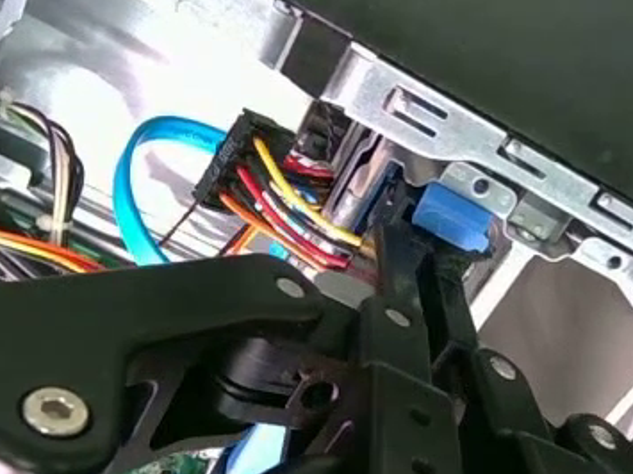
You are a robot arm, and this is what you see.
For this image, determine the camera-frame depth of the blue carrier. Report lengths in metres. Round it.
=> Approx. 0.15 m
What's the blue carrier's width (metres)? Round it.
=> Approx. 0.01 m
